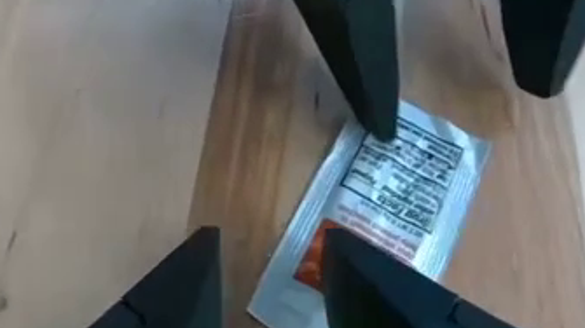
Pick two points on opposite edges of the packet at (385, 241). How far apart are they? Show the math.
True size ≈ 3.0 cm
Endpoints: (302, 198), (442, 271)
Size in pixels = √((442 − 302)² + (271 − 198)²) = 158 px
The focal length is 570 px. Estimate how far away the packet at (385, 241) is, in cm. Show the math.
Depth = focal length × true size ÷ size in pixels = 570 × 3.0 ÷ 158 = 10.8 cm
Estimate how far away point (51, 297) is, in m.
0.09
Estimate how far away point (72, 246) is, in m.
0.10
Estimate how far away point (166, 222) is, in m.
0.10
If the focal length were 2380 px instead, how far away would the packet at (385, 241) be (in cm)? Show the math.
Depth = focal length × true size ÷ size in pixels = 2380 × 3.0 ÷ 158 = 45.2 cm
